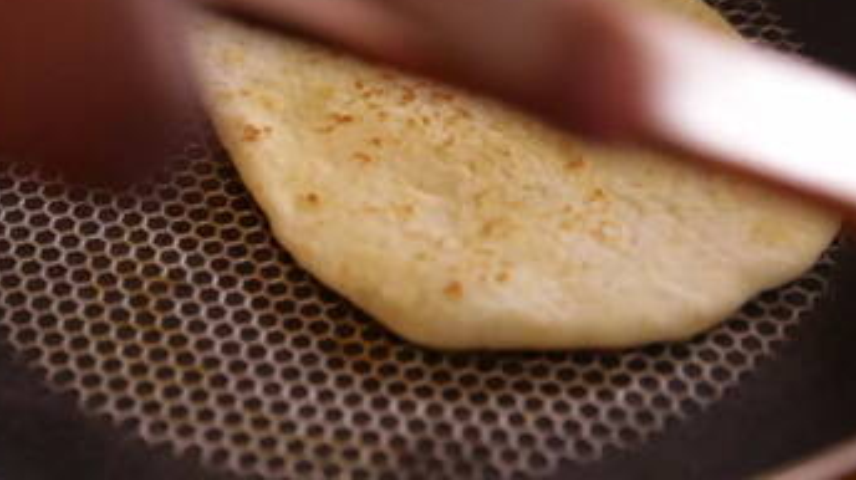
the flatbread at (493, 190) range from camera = 45.9 centimeters
